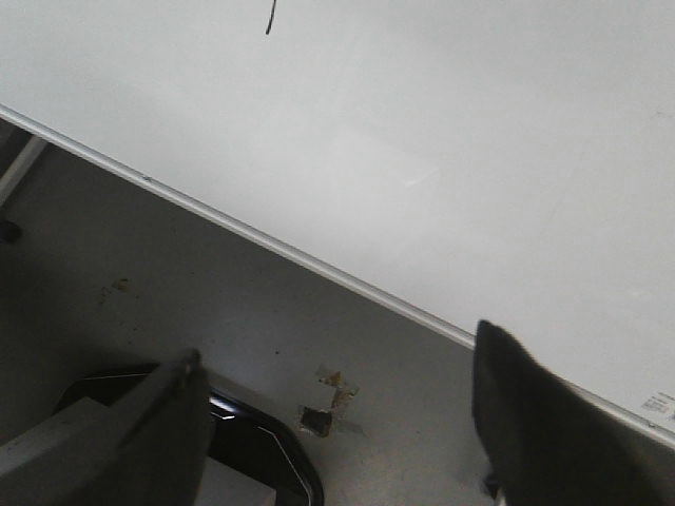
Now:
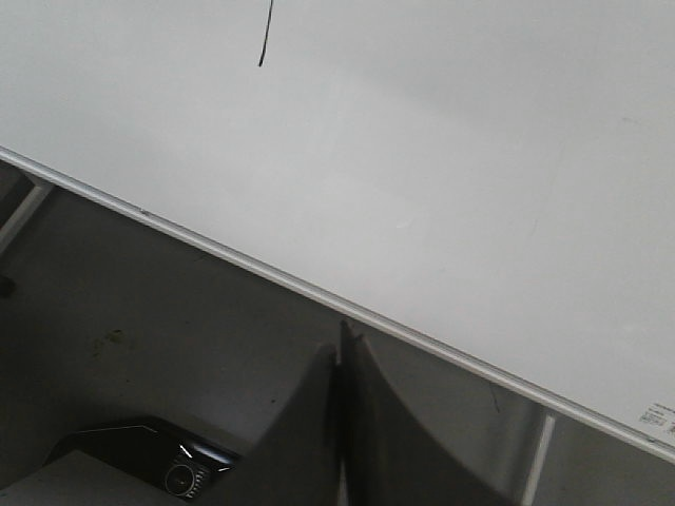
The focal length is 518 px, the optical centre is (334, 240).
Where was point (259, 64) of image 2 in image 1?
[267, 32]
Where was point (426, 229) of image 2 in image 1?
[438, 212]
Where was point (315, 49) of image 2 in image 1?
[327, 19]
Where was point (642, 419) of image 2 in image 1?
[644, 405]
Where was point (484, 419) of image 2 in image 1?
hidden
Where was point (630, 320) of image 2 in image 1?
[642, 313]
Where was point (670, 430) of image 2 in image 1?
[671, 418]
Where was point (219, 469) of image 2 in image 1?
[225, 417]
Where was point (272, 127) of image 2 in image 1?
[280, 99]
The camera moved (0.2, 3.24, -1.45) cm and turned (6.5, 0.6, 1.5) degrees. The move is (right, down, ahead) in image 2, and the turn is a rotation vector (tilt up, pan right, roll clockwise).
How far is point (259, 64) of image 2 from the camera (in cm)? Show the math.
Same point in image 1: (267, 32)
Lens distortion: small
Corrected for the turn = (267, 32) rotated by (-6.5, -0.6, -1.5) degrees = (260, 99)
Disparity in y = 99 - 64 = 35 px
Pixels from centre = 99 - 240 = -141 px
Depth = (focal length · move down - pixels from centre · move ahead) / disparity = (518 · 3.24 - (-141) · (-1.45)) / 35 = (1678.32 - 204.45) / 35 = 1473.87 / 35 = 42.1 cm
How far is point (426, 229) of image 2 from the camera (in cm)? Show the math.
Same point in image 1: (438, 212)
Lens distortion: small
Corrected for the turn = (438, 212) rotated by (-6.5, -0.6, -1.5) degrees = (432, 268)
Disparity in y = 268 - 229 = 39 px
Pixels from centre = 268 - 240 = 28 px
Depth = (focal length · move down - pixels from centre · move ahead) / disparity = (518 · 3.24 - 28 · (-1.45)) / 39 = (1678.32 - (-40.6)) / 39 = 1718.92 / 39 = 44.1 cm
